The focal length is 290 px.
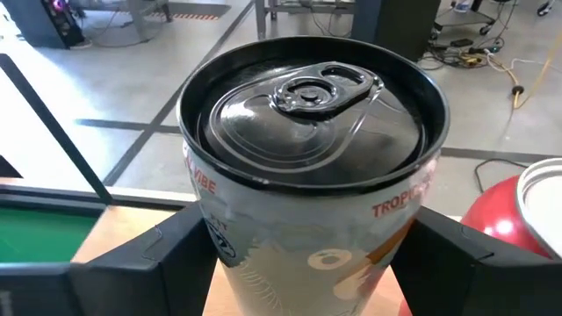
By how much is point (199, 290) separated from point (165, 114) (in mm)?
1869

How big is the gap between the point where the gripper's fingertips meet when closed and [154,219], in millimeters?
168

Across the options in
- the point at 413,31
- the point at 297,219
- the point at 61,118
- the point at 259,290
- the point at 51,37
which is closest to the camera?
the point at 297,219

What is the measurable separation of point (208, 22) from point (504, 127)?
8.753ft

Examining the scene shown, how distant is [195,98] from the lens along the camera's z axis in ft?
0.25

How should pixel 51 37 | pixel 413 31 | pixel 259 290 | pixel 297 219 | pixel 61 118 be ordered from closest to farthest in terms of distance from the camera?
pixel 297 219
pixel 259 290
pixel 61 118
pixel 413 31
pixel 51 37

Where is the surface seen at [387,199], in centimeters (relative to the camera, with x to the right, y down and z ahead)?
(2.2, 0.8, 5.7)

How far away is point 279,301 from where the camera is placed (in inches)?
3.09

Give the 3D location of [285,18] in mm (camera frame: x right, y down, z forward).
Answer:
(64, -1393, 2838)

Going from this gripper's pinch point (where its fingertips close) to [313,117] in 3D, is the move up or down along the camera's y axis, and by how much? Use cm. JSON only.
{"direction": "up", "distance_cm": 2.8}

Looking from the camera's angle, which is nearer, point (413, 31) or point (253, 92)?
point (253, 92)

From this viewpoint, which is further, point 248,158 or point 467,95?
point 467,95

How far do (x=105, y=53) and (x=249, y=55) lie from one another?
9.506 ft

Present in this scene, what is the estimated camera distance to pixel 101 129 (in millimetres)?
1699

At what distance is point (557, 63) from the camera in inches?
83.63

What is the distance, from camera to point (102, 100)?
6.307ft

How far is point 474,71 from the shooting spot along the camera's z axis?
2106 millimetres

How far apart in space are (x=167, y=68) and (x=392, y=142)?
95.87 inches

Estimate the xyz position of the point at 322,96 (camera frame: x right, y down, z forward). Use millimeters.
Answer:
(11, -16, 74)

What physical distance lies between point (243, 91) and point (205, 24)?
3148 millimetres

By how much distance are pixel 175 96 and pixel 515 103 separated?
2.23 meters

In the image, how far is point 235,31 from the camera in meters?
2.69

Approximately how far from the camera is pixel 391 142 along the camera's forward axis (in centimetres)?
6.7

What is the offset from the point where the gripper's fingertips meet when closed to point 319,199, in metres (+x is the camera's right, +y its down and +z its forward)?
(-0.003, -0.011, -0.055)

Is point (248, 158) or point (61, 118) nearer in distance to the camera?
point (248, 158)

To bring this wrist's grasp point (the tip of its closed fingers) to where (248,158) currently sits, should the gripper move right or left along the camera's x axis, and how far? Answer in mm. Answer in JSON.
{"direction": "left", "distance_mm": 17}

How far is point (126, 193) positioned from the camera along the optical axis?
287mm
